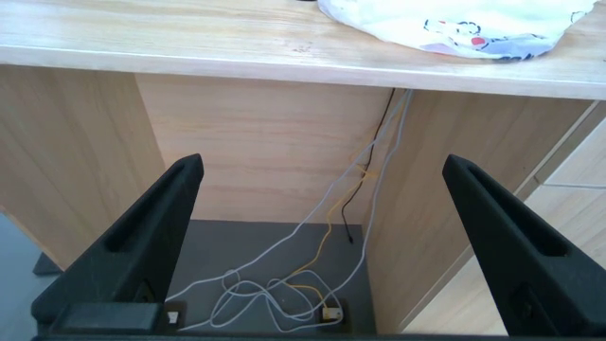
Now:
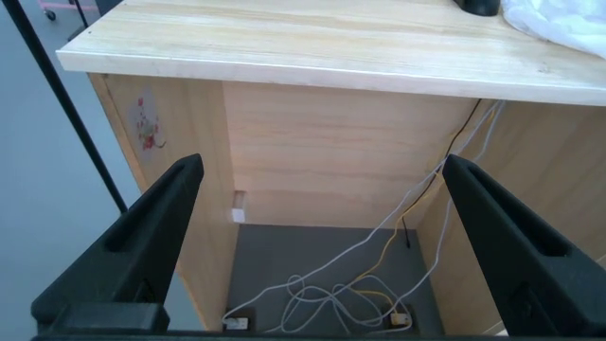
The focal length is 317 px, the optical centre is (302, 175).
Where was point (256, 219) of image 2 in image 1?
[198, 214]
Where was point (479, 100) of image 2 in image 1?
[393, 90]
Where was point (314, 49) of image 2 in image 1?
[49, 28]
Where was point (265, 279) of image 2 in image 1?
[201, 273]
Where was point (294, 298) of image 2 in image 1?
[227, 293]
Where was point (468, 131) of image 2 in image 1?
[387, 123]
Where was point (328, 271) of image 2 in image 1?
[265, 265]
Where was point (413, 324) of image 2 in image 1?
[344, 318]
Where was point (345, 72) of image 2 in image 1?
[52, 48]
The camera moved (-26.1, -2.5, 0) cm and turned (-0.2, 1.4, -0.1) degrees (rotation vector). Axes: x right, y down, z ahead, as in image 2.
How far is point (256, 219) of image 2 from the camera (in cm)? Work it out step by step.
Same point in image 1: (198, 214)
Lens distortion: small
With the camera's turn undone = (198, 214) rotated by (0.2, -1.4, 0.1) degrees = (189, 213)
Shift in x = 189 - 256 = -67 px
Pixels from centre = 189 - 302 = -113 px
Depth = (focal length * move right - pixels from centre * move ahead) / shift = (317 * (-26.1) - (-113) * 0) / (-67) = (-8273.7 - 0) / (-67) = -8273.7 / (-67) = 123.5 cm
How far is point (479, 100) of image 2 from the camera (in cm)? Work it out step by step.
Same point in image 1: (393, 90)
Lens distortion: small
With the camera's turn undone = (393, 90) rotated by (0.2, -1.4, 0.1) degrees = (385, 90)
Shift in x = 385 - 479 = -94 px
Pixels from centre = 385 - 302 = 83 px
Depth = (focal length * move right - pixels from centre * move ahead) / shift = (317 * (-26.1) - 83 * 0) / (-94) = (-8273.7 - 0) / (-94) = -8273.7 / (-94) = 88.0 cm
